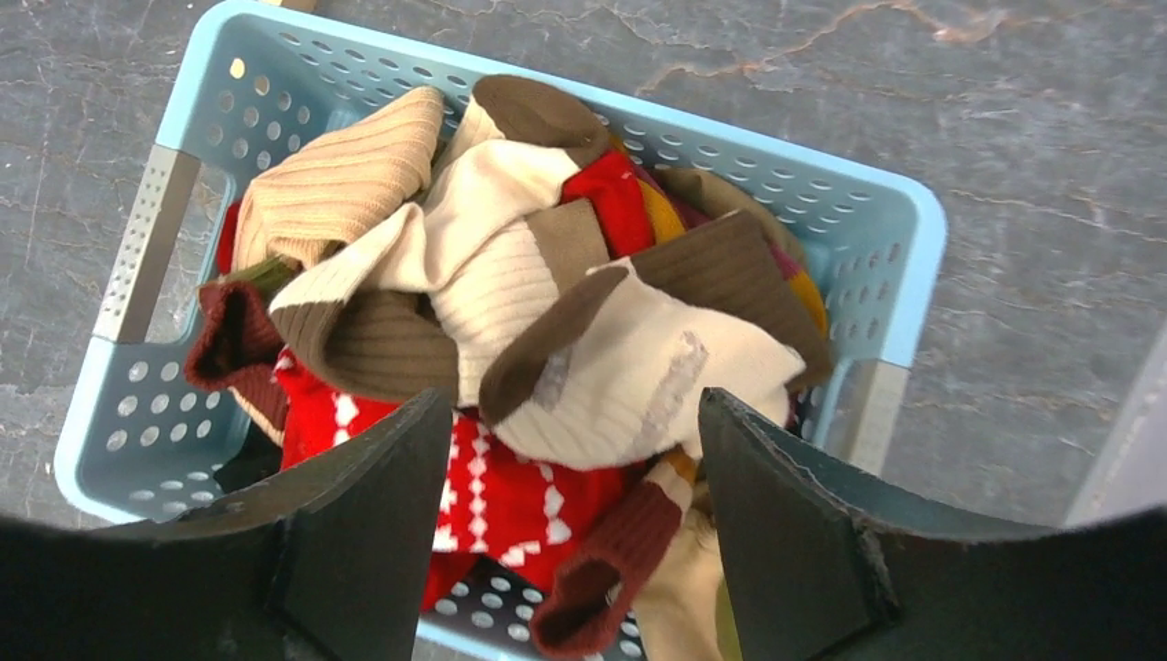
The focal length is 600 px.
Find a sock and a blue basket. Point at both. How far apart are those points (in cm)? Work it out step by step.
Sock: pixel (346, 179), depth: about 22.6 cm
Blue basket: pixel (285, 75), depth: about 26.7 cm
Difference in the image plane: about 7.3 cm
Depth difference = 26.7 - 22.6 = 4.1 cm
Straight-line distance = sqrt(difference in the image plane^2 + depth difference^2) = sqrt(7.3^2 + 4.1^2) = 8.4 cm
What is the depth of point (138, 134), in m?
0.323
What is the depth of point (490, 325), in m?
0.197
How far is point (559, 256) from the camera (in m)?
0.219
